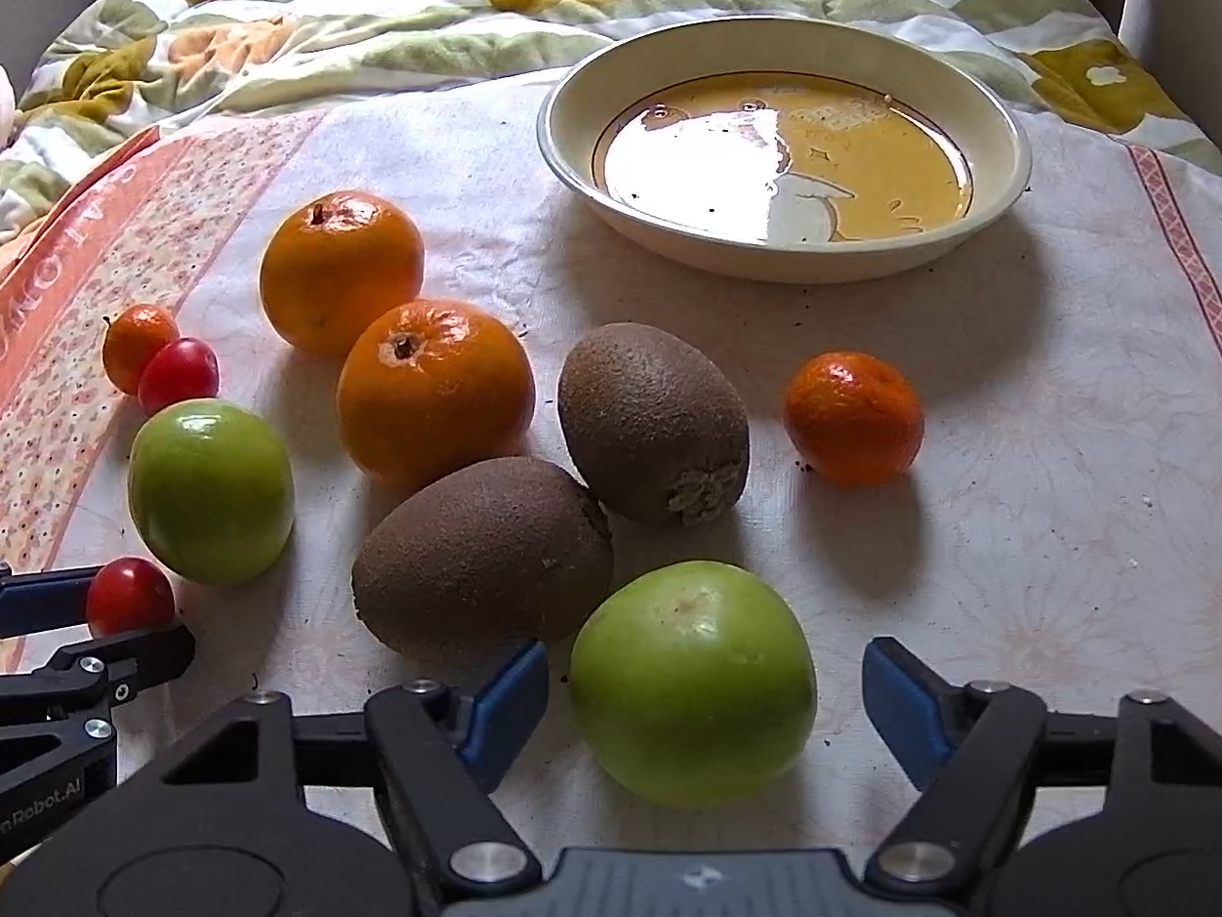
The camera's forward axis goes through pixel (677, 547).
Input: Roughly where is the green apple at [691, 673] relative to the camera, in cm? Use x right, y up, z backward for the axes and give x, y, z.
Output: -0.1, -3.6, -13.2
